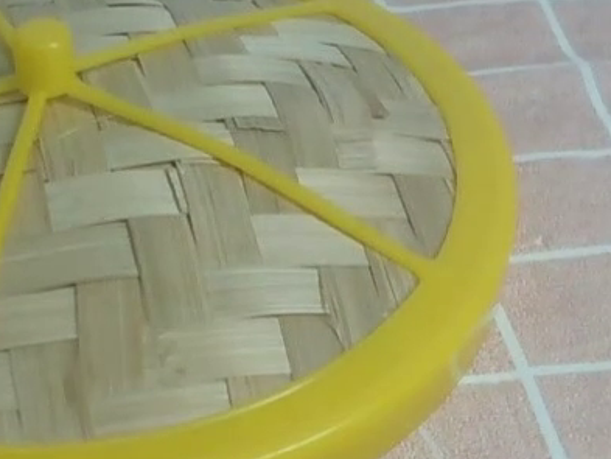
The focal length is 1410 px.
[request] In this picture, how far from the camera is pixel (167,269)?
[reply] Around 0.296m.
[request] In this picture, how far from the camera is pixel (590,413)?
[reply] Around 0.303m.
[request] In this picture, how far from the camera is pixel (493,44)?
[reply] Around 0.418m.
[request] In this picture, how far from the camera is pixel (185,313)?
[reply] Around 0.289m.
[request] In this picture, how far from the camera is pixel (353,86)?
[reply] Around 0.359m.
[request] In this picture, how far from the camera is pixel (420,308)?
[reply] Around 0.299m.
